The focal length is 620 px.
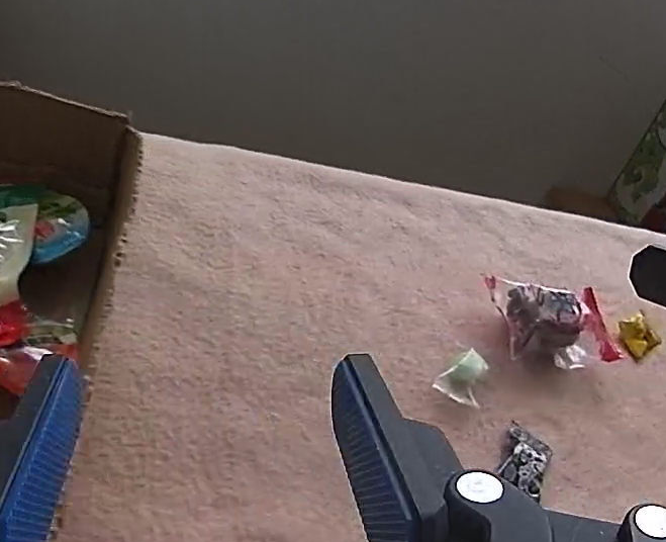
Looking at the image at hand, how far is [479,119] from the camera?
3.043ft

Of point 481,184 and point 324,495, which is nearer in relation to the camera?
point 324,495

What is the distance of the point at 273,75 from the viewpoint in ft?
2.634

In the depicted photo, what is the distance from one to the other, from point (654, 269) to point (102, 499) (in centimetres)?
21.3

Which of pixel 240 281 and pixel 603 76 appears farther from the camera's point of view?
pixel 603 76

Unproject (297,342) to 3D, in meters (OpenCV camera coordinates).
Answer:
(-0.016, 0.033, 0.287)

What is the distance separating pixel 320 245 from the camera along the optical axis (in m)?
0.341

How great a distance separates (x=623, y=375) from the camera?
0.361m

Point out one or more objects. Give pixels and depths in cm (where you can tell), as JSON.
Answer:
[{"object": "red-ended clear packet", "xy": [548, 318]}, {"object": "yellow candy", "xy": [641, 336], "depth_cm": 38.6}, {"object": "pink tablecloth", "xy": [270, 265], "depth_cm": 31.5}, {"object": "small black packet", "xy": [525, 462], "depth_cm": 27.7}, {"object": "green candy", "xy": [464, 376], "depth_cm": 30.1}, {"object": "cardboard box", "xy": [108, 230]}]

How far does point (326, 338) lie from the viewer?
0.973 feet

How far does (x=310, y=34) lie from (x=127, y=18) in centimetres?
23.8

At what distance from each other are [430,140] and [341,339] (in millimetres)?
693

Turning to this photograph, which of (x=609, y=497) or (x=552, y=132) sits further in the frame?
(x=552, y=132)

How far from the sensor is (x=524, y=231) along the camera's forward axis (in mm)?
431

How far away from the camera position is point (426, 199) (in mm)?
412

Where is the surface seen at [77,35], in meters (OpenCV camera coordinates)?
(-0.318, -0.298, 0.699)

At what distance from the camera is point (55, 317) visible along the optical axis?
0.240 meters

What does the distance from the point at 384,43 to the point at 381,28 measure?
23mm
